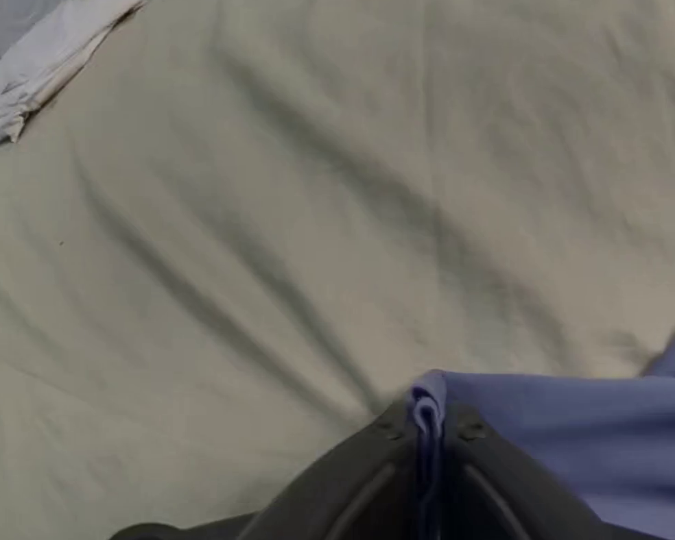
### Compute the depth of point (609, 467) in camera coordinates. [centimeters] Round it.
9

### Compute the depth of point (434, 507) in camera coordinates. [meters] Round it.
0.09

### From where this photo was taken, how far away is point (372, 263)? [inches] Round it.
5

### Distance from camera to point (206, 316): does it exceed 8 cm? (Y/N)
Y

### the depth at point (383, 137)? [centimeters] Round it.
16

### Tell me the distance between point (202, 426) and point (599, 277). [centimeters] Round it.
15

